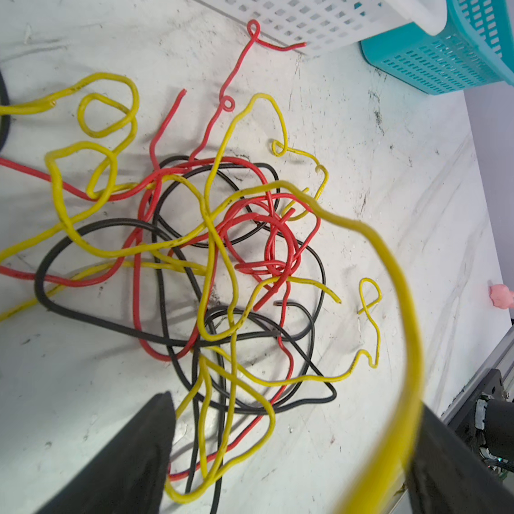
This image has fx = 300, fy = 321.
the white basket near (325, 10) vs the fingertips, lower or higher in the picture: higher
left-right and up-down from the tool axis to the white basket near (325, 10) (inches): 1.1 to the right, 4.9 up
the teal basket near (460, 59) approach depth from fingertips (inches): 12.3
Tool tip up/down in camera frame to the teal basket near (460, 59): up
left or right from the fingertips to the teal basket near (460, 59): right
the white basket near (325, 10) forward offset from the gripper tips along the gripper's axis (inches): 7.4
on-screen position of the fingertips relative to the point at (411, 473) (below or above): above
